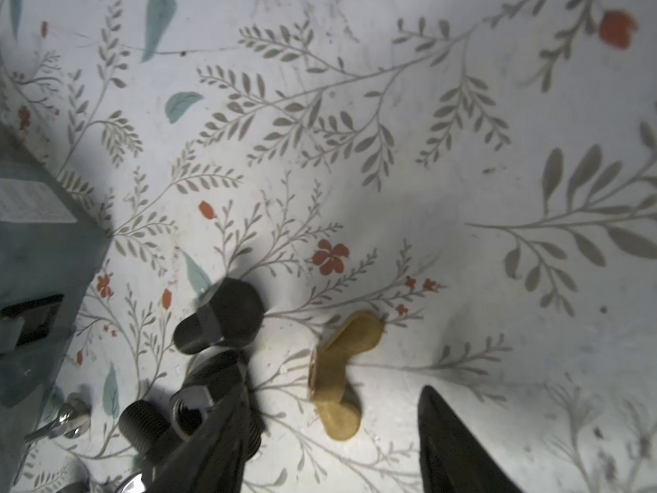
1. Does the spot at (553, 116) or the spot at (203, 153) sit farther from the camera?
spot at (203, 153)
2. Does the spot at (188, 479) or the spot at (536, 336) sit farther from the camera?
spot at (536, 336)
3. If I'm looking through this camera, how far away is the spot at (598, 462) in millimetres? Digits only.
91
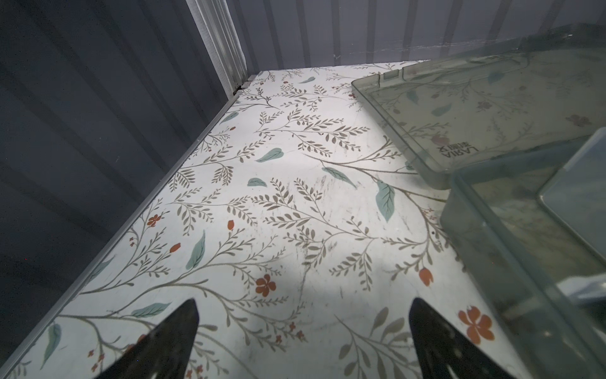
4. Does the spot at (141, 300) or the spot at (434, 278) sit farther from the camera?
spot at (141, 300)
5. Does the spot at (509, 297) or the spot at (311, 111) sit farther from the camera?
spot at (311, 111)
6. If I'm looking through this camera, how far away is the spot at (374, 282) in millimetres? Digits only.
139
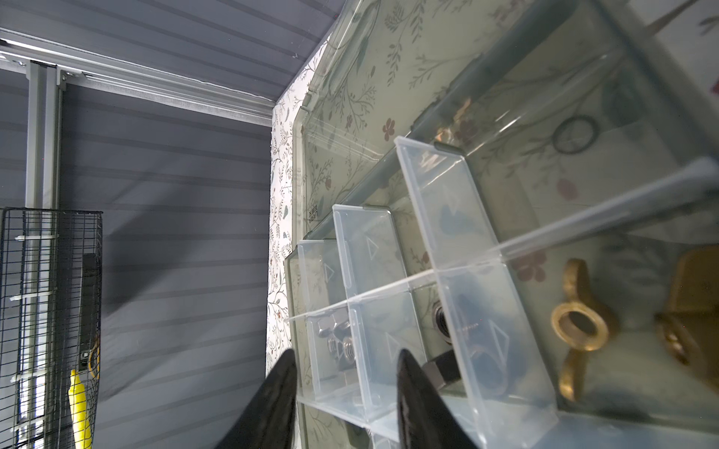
7. Does the spot at (288, 403) or the spot at (107, 270) sit farther from the camera?
spot at (107, 270)
8. Does the spot at (93, 28) or the spot at (131, 355) sit farther from the camera?
spot at (131, 355)
9. If I'm looking through this camera, how far away is the spot at (91, 167) in millimetres? Digits only.
470
